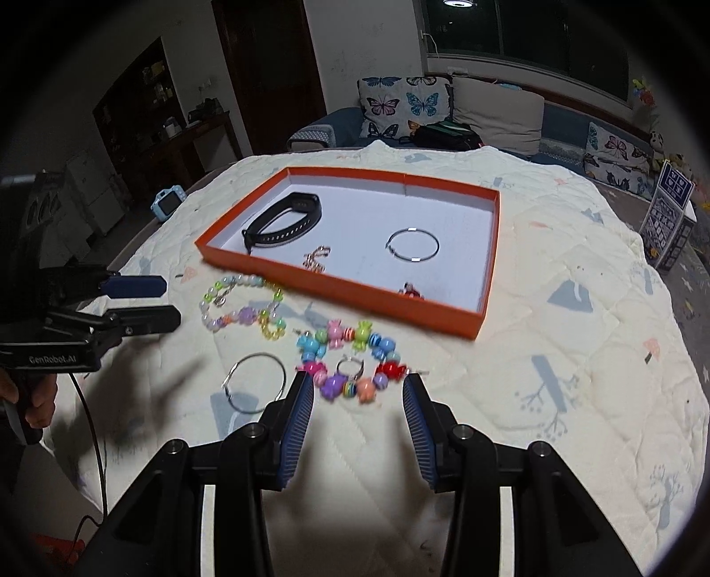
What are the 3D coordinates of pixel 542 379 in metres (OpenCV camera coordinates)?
(0.125, 0.048, 0.148)

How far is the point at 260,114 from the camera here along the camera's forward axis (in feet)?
6.35

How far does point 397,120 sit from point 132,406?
1857 millimetres

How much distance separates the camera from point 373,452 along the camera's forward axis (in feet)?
0.47

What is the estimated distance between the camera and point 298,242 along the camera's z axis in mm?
282

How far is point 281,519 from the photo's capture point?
0.12 meters

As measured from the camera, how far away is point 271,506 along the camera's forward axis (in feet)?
0.41

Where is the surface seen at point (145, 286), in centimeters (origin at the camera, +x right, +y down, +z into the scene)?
(-17.4, -1.7, 17.6)

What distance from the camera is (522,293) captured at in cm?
20.0

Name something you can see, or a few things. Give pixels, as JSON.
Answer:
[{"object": "bright candy-bead bracelet", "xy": [351, 360]}, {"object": "orange-rimmed shallow tray", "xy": [480, 310]}, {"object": "black wristband", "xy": [284, 220]}]

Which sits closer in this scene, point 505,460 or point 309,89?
point 505,460

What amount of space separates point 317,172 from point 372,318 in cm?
25.6

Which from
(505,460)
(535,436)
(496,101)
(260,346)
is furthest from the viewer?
(496,101)

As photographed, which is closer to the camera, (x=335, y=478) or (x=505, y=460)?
(x=505, y=460)

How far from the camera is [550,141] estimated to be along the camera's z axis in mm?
1227

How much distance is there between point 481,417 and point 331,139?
152.1 cm

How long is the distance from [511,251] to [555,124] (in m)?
1.87

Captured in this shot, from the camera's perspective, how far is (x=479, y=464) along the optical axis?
0.06 metres
